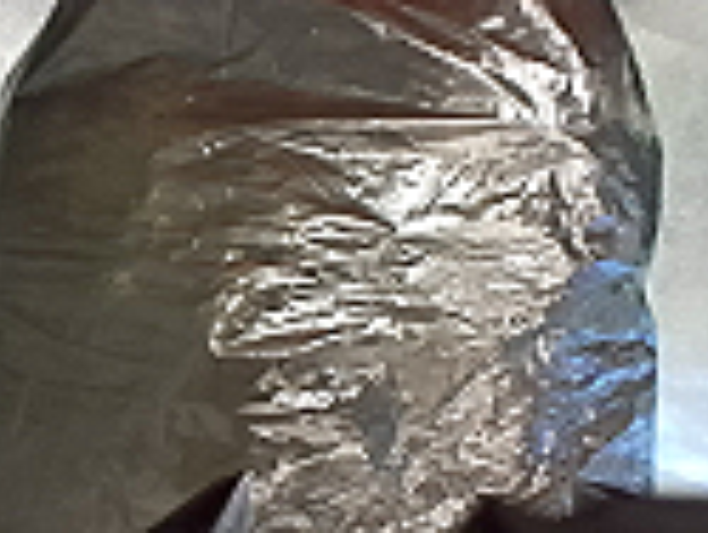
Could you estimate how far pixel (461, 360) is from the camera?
Estimated at 15.5 centimeters.
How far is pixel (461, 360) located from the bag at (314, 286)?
About 5.1 centimeters.
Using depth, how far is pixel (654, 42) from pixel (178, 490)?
About 86.2 centimeters apart.
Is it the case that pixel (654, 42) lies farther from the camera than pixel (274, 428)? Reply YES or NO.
YES
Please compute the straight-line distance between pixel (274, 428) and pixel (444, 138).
Best guess: 9.5 centimeters.
